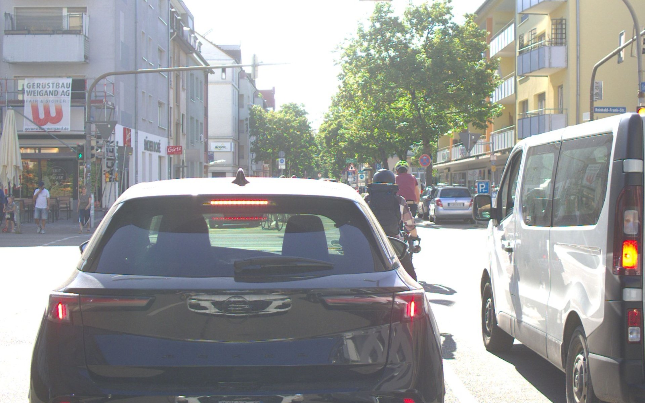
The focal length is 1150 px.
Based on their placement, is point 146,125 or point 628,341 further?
point 146,125

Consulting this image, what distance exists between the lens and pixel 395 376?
15.2ft

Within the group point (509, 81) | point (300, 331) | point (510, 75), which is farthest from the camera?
point (510, 75)

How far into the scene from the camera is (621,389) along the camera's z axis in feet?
20.9

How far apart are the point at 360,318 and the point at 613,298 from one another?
2.41m

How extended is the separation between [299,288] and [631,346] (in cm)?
244

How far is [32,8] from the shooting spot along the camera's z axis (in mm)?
47081

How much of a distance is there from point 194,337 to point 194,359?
0.48 ft

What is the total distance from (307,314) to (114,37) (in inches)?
1721

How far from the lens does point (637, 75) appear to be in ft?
154

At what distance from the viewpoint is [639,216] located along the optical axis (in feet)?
20.0

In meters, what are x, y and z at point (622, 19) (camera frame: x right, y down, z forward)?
(12.29, -7.18, 46.77)

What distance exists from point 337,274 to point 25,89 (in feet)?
145

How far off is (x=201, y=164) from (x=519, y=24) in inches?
907

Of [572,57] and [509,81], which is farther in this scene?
[509,81]

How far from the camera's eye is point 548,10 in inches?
1977

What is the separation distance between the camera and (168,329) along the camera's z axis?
4440mm

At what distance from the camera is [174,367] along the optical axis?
14.7 ft

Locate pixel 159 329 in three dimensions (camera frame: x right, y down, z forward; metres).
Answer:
(-0.62, 0.51, 4.46)

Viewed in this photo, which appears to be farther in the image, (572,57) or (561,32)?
(561,32)

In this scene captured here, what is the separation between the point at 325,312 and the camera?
4.54 metres

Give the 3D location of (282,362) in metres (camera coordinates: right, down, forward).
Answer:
(-0.15, 0.64, 4.50)

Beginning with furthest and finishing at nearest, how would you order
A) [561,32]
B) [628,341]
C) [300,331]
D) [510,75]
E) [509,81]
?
1. [510,75]
2. [509,81]
3. [561,32]
4. [628,341]
5. [300,331]
